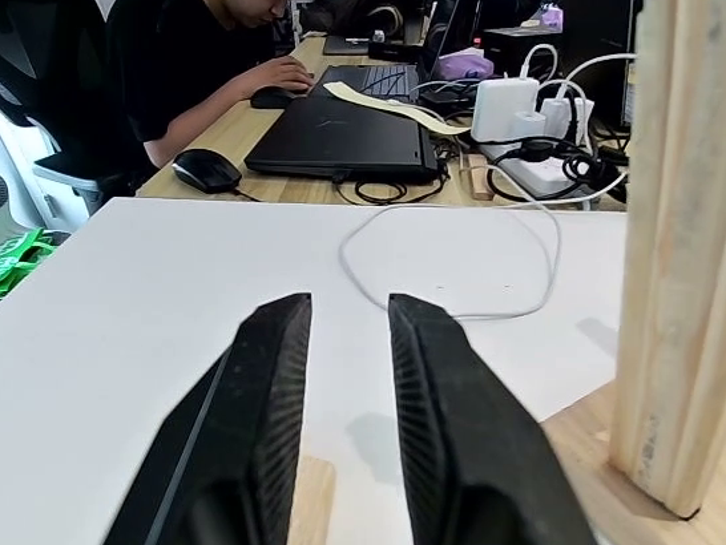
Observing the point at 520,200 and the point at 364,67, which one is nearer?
the point at 520,200

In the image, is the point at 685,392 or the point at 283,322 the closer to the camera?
the point at 283,322

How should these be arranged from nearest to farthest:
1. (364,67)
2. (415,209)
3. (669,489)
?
1. (669,489)
2. (415,209)
3. (364,67)

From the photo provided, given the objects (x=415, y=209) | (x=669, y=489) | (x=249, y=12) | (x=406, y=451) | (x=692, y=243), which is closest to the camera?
(x=406, y=451)

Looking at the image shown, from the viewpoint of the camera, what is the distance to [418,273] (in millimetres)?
366

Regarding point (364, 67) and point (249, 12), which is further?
point (364, 67)

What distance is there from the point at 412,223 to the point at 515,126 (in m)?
0.238

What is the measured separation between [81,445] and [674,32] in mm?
323

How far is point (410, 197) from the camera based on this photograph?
504 mm

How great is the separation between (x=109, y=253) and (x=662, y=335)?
42.8 cm

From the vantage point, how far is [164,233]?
414mm

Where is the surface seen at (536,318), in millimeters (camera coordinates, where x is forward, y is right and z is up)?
(321, 137, -36)

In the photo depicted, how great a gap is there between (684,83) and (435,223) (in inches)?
12.57

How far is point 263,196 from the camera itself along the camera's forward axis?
0.500 m

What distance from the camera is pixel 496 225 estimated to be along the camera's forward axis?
0.436 metres

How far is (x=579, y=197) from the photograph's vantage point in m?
0.471

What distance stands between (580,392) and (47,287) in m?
0.427

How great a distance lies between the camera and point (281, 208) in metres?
0.462

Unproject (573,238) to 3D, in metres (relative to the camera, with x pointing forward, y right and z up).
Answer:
(0.416, 0.212, 0.034)

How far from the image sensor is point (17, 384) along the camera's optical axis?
0.856 feet

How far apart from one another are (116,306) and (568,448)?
337 mm

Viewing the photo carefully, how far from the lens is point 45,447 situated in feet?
0.746

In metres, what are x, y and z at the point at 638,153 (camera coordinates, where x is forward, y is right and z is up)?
(0.138, 0.091, 0.039)
